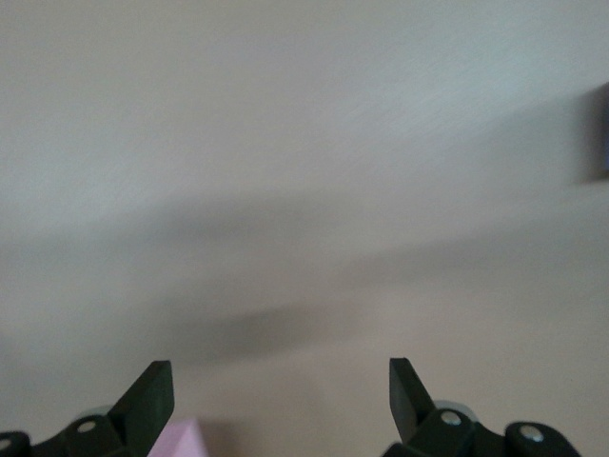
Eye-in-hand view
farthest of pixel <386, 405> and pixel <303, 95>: Pixel <386, 405>.
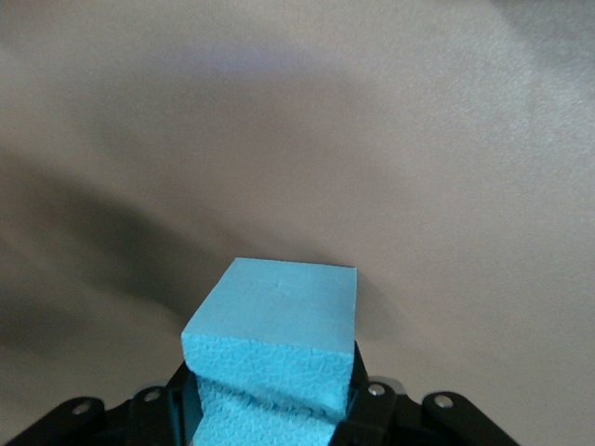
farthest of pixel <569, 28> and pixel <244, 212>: Pixel <244, 212>.
